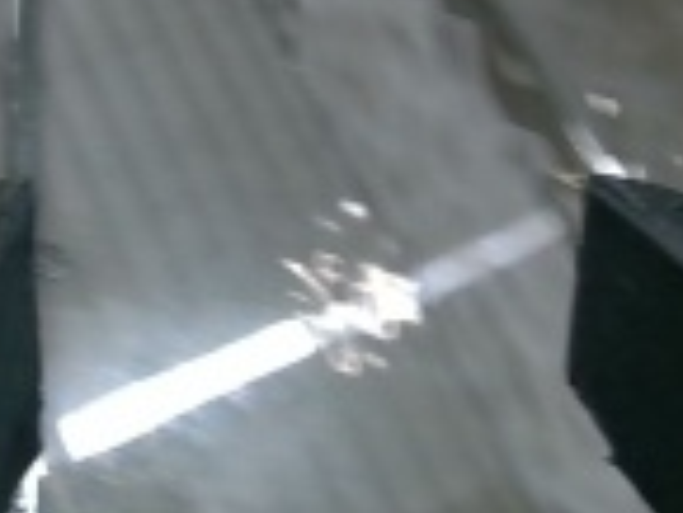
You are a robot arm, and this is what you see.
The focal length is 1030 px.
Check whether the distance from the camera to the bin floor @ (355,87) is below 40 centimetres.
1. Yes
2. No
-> 1. Yes
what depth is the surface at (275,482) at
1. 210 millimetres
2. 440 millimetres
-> 1. 210 millimetres
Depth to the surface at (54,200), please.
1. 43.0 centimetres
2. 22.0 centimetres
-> 2. 22.0 centimetres
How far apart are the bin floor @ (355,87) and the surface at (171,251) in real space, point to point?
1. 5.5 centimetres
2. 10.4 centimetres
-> 1. 5.5 centimetres
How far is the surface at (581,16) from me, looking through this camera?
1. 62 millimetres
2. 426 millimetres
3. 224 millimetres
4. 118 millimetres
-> 3. 224 millimetres
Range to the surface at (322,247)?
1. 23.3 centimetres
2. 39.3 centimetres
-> 1. 23.3 centimetres
